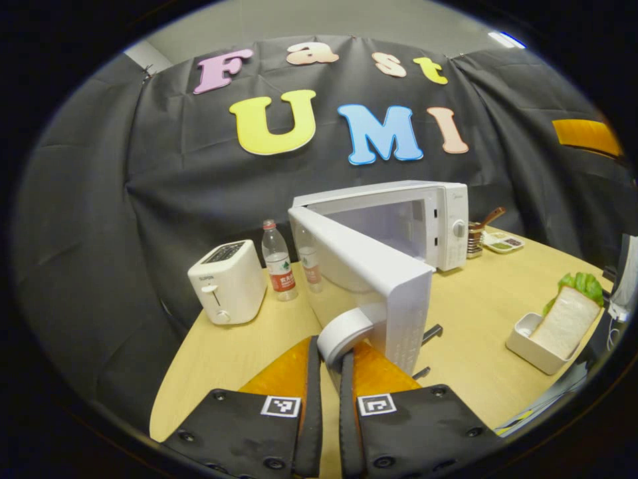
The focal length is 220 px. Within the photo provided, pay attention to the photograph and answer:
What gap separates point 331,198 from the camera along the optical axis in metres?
0.424

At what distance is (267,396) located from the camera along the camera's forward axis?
0.213 ft

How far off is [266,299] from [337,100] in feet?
2.979

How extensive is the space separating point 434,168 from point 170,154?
1.148 metres

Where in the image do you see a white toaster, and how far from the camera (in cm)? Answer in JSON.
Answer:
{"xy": [227, 283], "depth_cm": 43.7}

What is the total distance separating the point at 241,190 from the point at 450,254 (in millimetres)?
730

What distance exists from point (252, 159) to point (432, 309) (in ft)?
2.552

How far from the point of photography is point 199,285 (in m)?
0.428

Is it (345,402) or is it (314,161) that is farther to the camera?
(314,161)

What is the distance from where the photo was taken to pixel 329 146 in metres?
0.760

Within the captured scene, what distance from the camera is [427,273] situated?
0.100m

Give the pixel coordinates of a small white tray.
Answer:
(526, 346)

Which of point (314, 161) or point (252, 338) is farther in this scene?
point (314, 161)

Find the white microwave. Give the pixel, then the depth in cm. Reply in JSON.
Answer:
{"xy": [433, 223], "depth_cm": 49.0}

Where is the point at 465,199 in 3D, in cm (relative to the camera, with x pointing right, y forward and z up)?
(37.4, 44.3, 11.8)

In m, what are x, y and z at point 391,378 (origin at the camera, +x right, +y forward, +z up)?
(0.035, 0.080, -0.078)

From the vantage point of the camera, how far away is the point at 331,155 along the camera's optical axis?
77.0 centimetres

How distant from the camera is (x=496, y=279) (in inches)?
16.43

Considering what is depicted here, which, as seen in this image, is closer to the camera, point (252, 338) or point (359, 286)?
point (359, 286)

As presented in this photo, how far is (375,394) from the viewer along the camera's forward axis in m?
0.068
